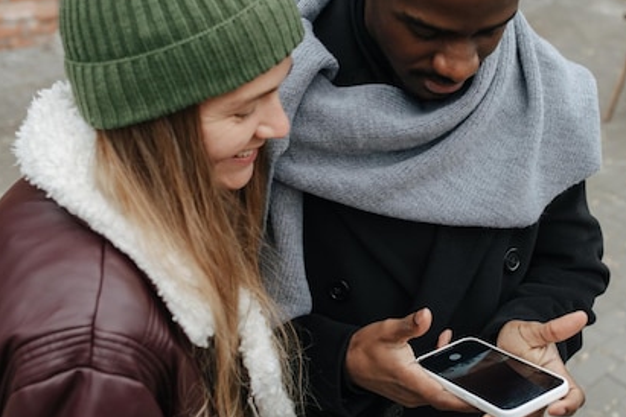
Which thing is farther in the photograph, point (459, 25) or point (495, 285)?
point (495, 285)

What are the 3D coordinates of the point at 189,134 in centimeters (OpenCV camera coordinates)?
(-18, -11, 129)

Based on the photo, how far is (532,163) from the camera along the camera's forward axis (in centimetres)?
156

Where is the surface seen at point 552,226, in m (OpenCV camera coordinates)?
(0.49, 0.04, 1.74)

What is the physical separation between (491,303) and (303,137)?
1.67 ft

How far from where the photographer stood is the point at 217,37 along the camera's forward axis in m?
1.24

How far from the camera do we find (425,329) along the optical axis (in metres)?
1.39

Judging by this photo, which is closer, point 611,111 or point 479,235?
point 479,235

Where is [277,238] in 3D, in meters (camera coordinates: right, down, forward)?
(-0.06, 0.05, 1.57)

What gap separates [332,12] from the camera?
5.37 feet

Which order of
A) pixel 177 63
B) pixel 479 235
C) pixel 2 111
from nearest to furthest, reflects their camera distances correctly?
pixel 177 63 → pixel 479 235 → pixel 2 111

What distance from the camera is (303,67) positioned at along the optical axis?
1.52 meters

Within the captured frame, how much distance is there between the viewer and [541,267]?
5.85 feet

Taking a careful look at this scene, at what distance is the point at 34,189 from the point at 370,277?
631 millimetres

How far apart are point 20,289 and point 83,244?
0.33 ft

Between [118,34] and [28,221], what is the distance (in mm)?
288

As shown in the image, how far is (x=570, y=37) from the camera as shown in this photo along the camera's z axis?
26.6ft

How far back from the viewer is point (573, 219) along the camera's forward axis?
173cm

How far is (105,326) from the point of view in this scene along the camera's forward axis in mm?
1130

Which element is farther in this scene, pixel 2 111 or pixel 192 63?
pixel 2 111

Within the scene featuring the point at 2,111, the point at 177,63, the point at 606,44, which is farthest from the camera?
the point at 606,44

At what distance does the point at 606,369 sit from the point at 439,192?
9.93 feet

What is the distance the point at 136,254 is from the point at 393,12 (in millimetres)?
571
